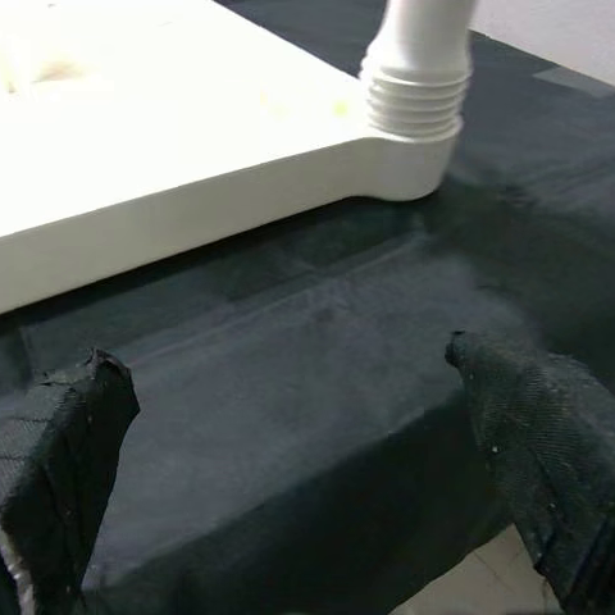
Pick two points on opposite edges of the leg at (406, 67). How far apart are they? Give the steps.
Physical size ≈ 5.1 cm
Endpoints: (361, 64), (471, 72)
Apparent size = √((471 − 361)² + (72 − 64)²) = 110 px
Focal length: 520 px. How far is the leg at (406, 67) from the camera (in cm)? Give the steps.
Depth = focal length × physical size / apparent size = 520 × 5.1 / 110 = 24.1 cm
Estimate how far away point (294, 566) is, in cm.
17.7
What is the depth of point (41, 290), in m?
0.21
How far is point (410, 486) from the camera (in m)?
0.20
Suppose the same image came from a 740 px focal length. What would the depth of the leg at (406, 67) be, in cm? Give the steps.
Depth = focal length × physical size / apparent size = 740 × 5.1 / 110 = 34.3 cm
